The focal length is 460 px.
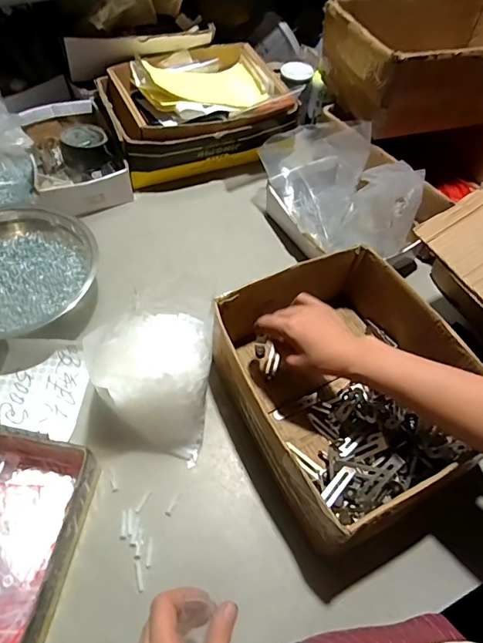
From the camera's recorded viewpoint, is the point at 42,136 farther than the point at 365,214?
Yes

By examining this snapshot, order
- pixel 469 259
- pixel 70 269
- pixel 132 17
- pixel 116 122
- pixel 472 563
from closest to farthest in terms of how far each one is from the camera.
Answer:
1. pixel 472 563
2. pixel 469 259
3. pixel 70 269
4. pixel 116 122
5. pixel 132 17

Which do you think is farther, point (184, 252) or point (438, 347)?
point (184, 252)

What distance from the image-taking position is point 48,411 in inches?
24.41

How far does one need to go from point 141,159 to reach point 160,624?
0.70 m

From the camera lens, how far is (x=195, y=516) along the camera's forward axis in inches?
21.69

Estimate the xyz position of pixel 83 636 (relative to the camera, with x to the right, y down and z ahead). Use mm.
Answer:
(-165, 329, 478)

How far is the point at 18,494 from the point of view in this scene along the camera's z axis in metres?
0.52

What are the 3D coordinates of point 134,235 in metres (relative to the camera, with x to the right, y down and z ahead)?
(-0.188, -0.152, 0.807)

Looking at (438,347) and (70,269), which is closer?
(438,347)

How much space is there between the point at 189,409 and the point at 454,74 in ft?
2.15

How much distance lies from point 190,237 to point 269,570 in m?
0.54

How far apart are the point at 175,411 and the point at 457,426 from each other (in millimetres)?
311

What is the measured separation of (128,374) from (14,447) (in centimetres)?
15.9

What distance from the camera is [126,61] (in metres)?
0.87

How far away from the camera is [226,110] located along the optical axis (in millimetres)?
843

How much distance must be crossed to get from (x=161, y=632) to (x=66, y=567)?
0.602 ft

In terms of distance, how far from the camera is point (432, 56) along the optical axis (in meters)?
0.68

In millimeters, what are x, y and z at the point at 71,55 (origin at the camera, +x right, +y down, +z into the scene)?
(-318, -499, 857)

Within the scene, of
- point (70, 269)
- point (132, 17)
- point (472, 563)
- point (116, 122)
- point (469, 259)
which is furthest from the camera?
point (132, 17)

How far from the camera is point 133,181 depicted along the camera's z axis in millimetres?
853

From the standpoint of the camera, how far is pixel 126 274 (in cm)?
76.0

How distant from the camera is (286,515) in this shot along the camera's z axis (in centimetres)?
55.2
